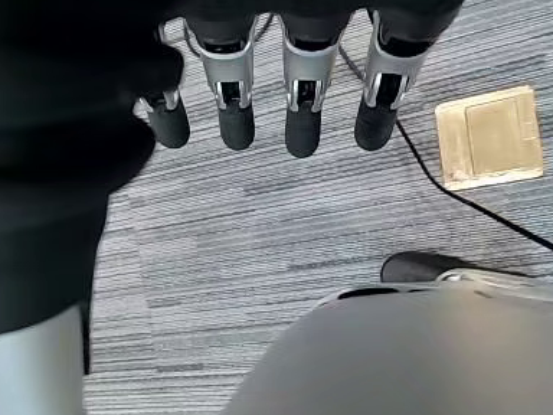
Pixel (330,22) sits 129 millimetres from the camera.
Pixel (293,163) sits 625 millimetres from the camera.
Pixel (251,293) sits 651 millimetres from the camera.
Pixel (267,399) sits 104 millimetres from the camera.
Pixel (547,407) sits 95 millimetres from the camera.
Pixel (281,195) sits 634 millimetres from the camera.
